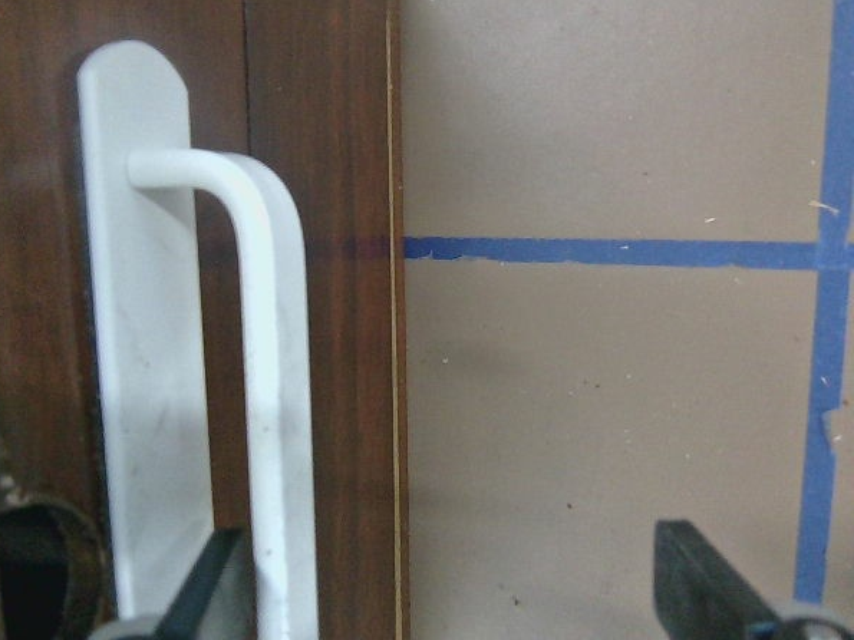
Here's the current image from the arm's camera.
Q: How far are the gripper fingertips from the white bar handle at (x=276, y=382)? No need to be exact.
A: Around 7 cm.
